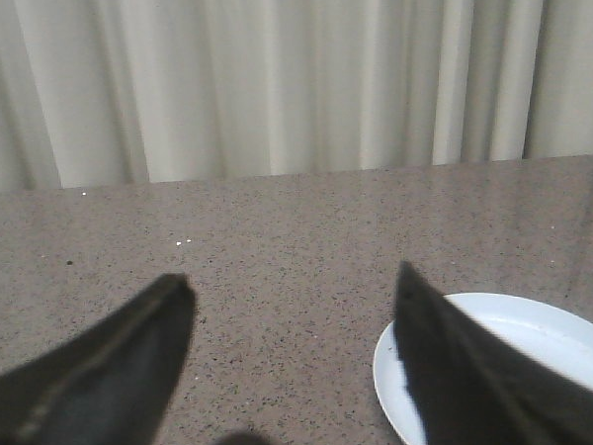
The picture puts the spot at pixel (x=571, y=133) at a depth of 72.0 cm.
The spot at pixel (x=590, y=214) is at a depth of 56.1 cm.
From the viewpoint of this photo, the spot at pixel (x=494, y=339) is 8.7 cm away.
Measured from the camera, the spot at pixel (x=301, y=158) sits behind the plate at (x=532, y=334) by 33.1 cm.
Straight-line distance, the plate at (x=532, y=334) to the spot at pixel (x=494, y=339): 34.8 cm.
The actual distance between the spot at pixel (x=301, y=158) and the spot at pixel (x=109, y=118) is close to 28.4 cm.
